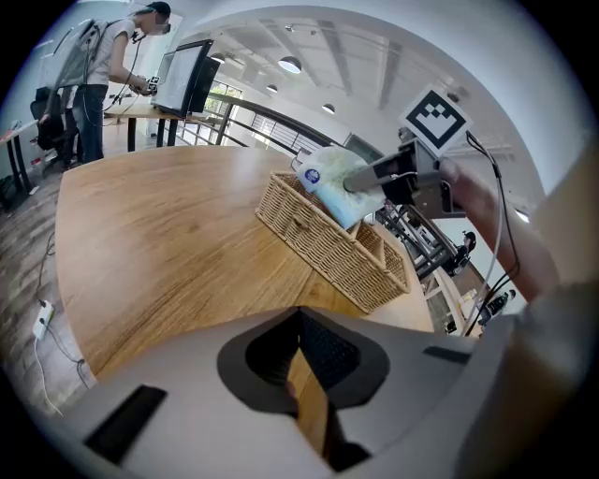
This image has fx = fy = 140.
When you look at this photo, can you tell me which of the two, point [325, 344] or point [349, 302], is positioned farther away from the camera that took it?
point [349, 302]
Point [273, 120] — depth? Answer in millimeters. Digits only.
1009
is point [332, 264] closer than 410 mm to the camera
yes
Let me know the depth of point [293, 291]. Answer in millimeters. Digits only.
194
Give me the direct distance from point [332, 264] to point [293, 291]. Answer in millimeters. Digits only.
79
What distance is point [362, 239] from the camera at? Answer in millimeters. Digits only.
303
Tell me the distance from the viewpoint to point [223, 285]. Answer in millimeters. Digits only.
151
